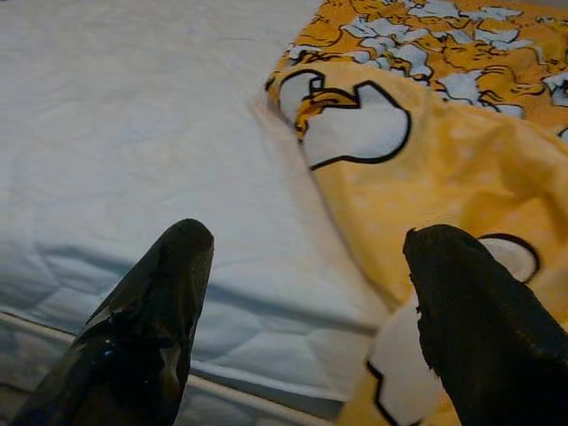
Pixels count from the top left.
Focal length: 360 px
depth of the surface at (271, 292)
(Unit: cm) The surface at (271, 292) sits about 29.6 cm away.
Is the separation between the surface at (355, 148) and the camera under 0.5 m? yes
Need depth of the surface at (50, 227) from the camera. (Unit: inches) Looks like 13.3 in.
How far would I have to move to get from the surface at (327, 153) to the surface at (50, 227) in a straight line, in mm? It comes to 269 mm.
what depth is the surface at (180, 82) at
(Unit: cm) 57.0 cm, roughly.
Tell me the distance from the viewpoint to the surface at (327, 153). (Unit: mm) Around 348 mm.
